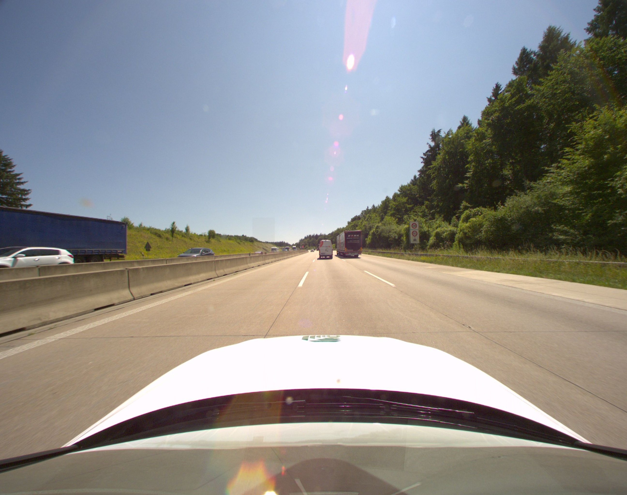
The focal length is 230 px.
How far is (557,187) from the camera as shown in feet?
48.8

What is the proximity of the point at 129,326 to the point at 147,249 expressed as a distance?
122 feet

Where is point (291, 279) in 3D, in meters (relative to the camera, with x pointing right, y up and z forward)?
(-1.33, -1.66, 12.01)

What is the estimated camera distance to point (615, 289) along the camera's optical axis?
751cm

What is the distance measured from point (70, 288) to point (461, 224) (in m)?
29.0

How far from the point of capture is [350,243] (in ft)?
113

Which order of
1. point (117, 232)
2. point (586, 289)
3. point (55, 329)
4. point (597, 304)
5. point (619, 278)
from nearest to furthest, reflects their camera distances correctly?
point (55, 329) < point (597, 304) < point (586, 289) < point (619, 278) < point (117, 232)

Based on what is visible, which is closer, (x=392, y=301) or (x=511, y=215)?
(x=392, y=301)

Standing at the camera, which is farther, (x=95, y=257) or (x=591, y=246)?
(x=95, y=257)

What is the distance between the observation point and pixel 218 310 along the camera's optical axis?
596cm

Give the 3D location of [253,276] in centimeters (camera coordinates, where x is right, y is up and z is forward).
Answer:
(-366, -174, 1342)

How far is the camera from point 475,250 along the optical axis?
2183 centimetres

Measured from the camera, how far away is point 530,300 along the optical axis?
20.7ft

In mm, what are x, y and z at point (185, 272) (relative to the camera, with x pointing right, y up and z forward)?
(-5971, -1172, 10586)

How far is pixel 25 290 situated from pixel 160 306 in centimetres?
249

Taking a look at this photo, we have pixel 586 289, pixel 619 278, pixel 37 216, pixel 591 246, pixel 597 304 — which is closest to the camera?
pixel 597 304

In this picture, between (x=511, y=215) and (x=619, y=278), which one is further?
(x=511, y=215)

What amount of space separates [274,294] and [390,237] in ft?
142

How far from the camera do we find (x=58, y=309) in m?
5.43

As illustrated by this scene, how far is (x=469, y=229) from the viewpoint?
905 inches

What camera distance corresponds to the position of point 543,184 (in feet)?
53.1

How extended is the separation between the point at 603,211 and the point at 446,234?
15.8 meters

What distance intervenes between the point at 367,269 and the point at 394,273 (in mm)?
3236
